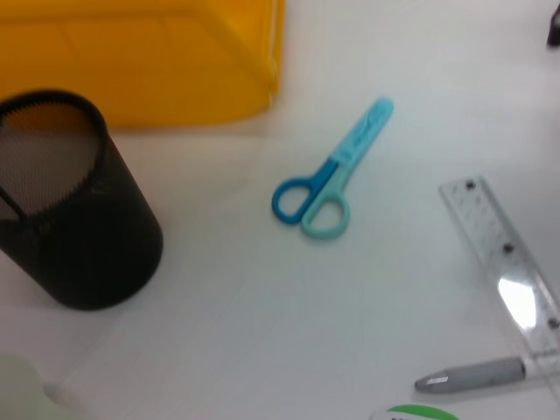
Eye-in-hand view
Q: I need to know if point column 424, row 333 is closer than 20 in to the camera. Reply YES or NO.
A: YES
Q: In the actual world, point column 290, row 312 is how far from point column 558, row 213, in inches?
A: 7.0 in
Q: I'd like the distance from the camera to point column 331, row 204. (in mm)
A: 352 mm
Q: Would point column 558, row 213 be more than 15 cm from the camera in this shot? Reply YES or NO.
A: YES
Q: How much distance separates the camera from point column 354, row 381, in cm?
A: 29.1 cm
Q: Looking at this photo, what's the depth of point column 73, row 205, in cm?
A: 24.9 cm
